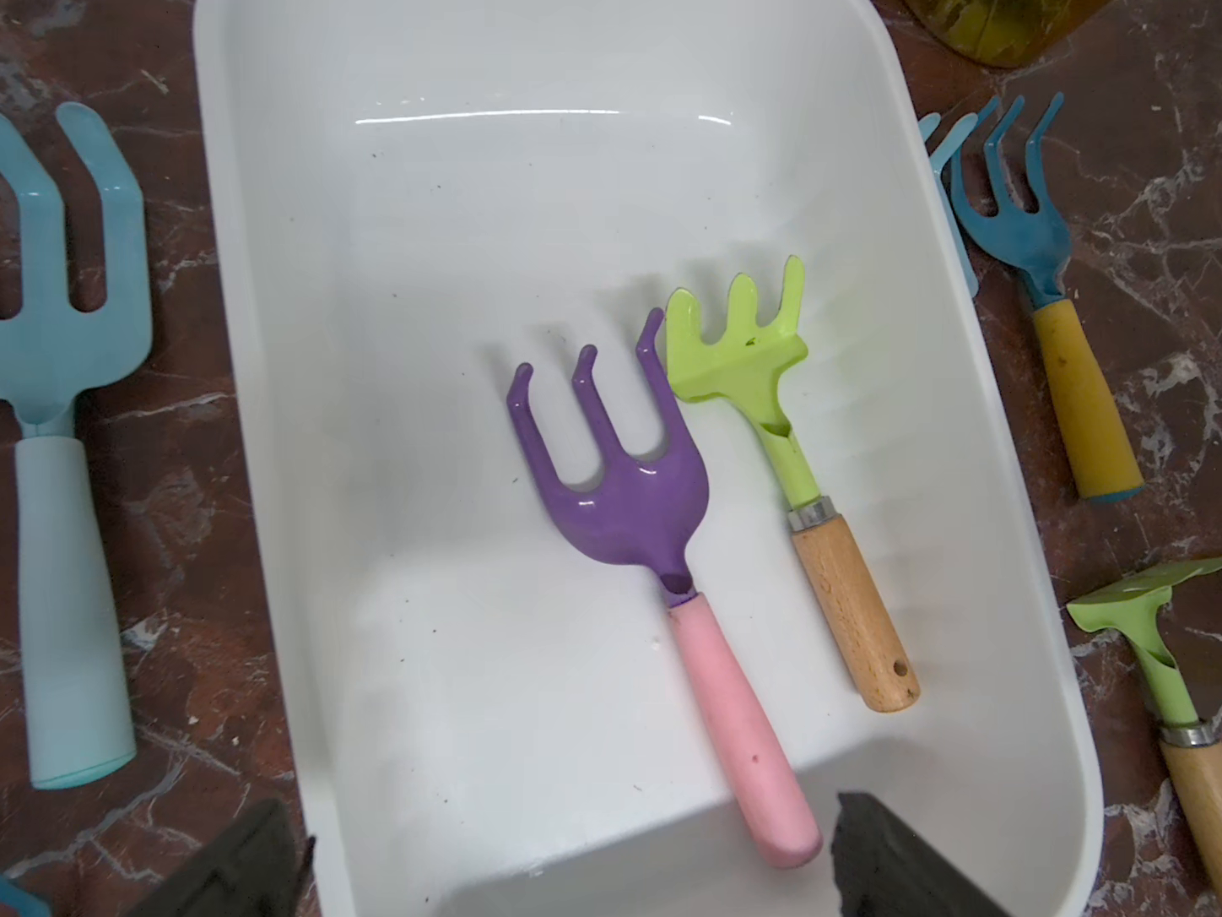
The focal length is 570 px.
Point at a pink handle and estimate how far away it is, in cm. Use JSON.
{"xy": [754, 762], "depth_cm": 21.6}
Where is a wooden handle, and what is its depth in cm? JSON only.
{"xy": [832, 561], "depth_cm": 24.0}
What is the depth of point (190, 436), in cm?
21.0
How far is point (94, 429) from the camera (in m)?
0.203
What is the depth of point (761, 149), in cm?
27.1
